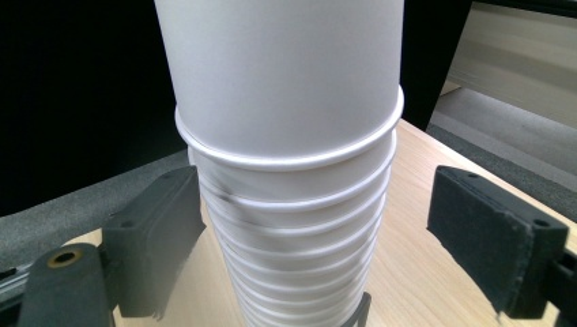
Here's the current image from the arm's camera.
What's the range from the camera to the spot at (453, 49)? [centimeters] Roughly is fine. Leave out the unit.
104
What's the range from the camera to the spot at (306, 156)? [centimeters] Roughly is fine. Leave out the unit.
8
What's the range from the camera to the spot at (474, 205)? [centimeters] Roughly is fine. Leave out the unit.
8
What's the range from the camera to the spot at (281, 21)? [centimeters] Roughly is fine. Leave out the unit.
6
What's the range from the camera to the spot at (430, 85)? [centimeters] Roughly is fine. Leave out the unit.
112
